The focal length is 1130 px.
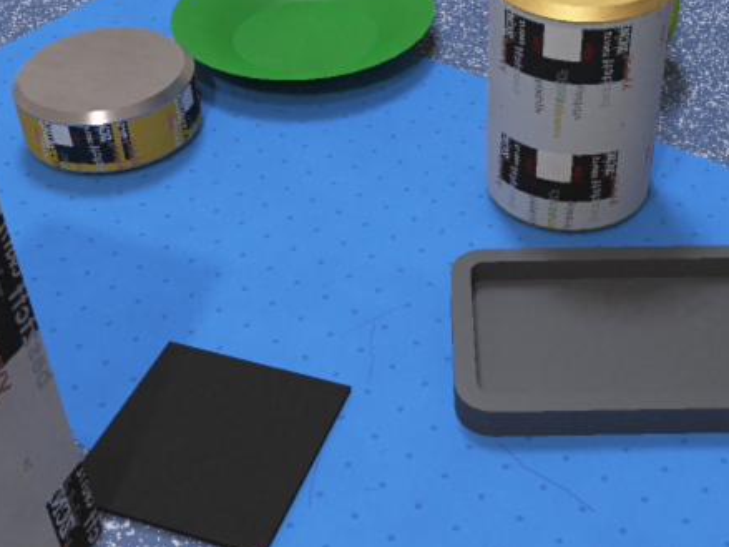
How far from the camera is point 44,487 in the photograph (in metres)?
0.348

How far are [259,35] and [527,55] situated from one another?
225 millimetres

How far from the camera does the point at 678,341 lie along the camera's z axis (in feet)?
1.413

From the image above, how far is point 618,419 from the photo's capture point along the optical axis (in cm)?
39.8

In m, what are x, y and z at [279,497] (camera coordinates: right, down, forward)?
(-0.028, 0.075, 0.389)

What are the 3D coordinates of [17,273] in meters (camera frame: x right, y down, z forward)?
(-0.092, 0.000, 0.309)

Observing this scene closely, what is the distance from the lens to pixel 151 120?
52.1 centimetres

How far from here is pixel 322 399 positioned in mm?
420

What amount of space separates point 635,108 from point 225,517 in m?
0.222

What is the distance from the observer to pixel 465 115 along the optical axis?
1.829 feet

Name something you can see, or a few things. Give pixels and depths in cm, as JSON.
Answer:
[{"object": "plate", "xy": [303, 15], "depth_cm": 63.2}, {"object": "can", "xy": [107, 100], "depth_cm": 51.8}, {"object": "tray", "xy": [621, 343], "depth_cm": 43.2}]

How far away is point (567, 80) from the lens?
0.432 meters

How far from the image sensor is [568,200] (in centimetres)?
47.0
